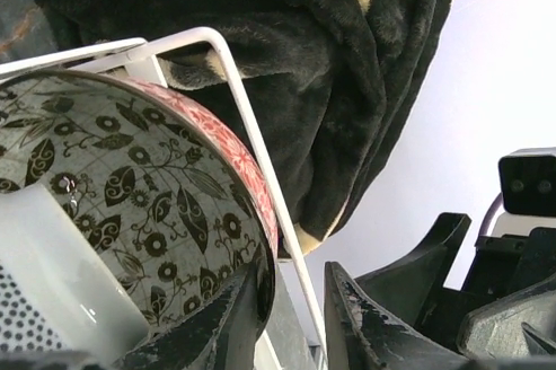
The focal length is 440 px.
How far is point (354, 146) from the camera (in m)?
0.313
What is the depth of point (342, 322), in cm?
9.1
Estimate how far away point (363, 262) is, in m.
0.647
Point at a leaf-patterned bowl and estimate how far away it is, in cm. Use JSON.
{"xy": [159, 185], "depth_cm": 18.1}
